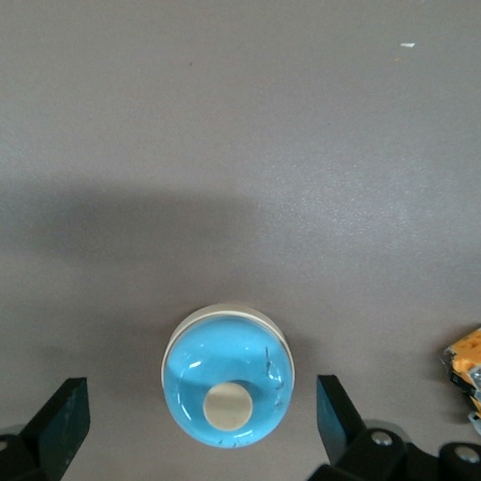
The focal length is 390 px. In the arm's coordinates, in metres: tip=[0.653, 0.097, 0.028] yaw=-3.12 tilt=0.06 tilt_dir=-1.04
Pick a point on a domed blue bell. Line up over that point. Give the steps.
Domed blue bell: pixel (225, 377)
Going straight down, the gripper lands at: (202, 383)
Offset right in the picture ≈ 0.010 m
Offset up in the picture ≈ 0.005 m
Picture right, in the arm's axes = (cos(yaw), sin(yaw)) = (cos(-3.12), sin(-3.12)) = (-1.000, -0.022)
Picture up, in the arm's axes = (-sin(yaw), cos(yaw)) = (0.022, -1.000)
Move = offset right × picture right + offset up × picture up = 0.010 × (-1.000, -0.022) + 0.005 × (0.022, -1.000) = (-0.010, -0.005) m
Goal = tip + move = (0.653, 0.097) + (-0.010, -0.005) = (0.643, 0.092) m
Distance to move = √((-0.010)² + (-0.005)²) = 0.011 m
Already lined up (within 0.02 m)? 0.011 < 0.02, so yes
